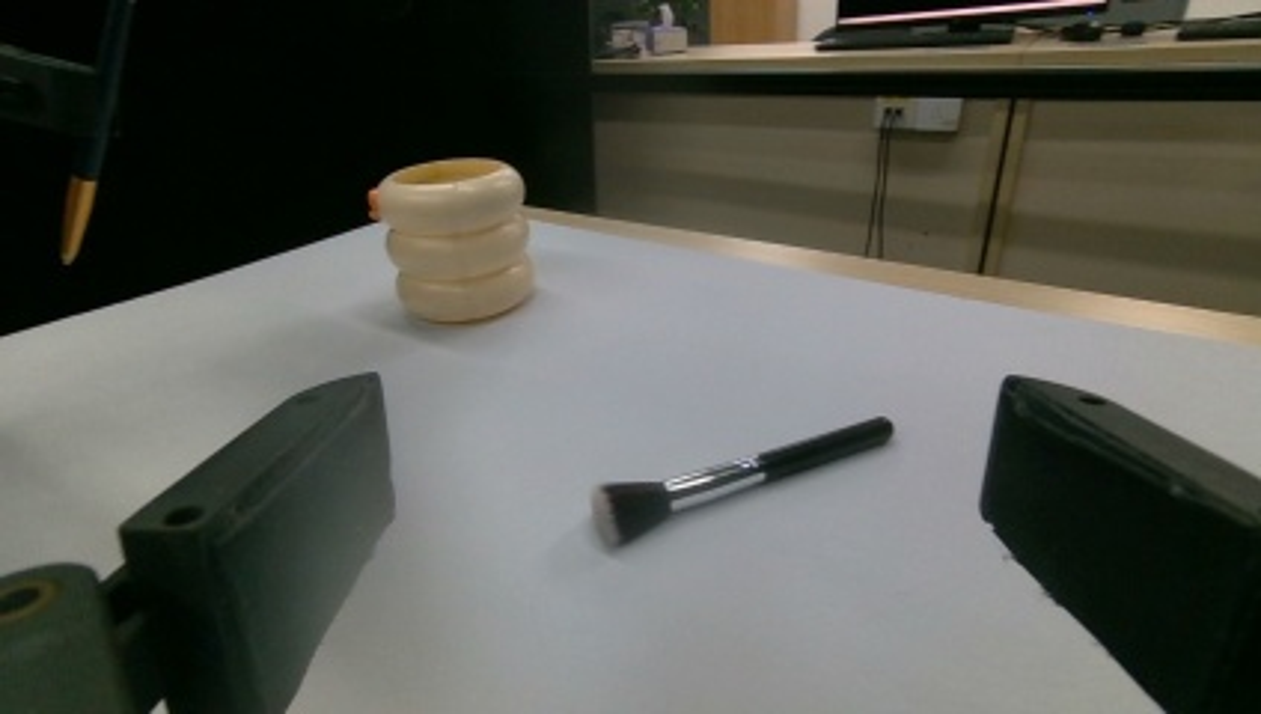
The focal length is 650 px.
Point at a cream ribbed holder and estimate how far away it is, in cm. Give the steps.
Pixel: (450, 236)
Edges: (389, 251), (527, 231)
Apparent size = √((527 − 389)² + (251 − 231)²) = 139 px
True size ≈ 9.6 cm
Depth = focal length × true size ÷ apparent size = 650 × 9.6 ÷ 139 = 44.9 cm
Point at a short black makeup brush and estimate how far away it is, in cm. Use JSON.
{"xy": [745, 477], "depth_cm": 27.8}
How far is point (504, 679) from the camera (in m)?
0.21
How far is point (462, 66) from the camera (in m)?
1.19
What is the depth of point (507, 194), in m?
0.44
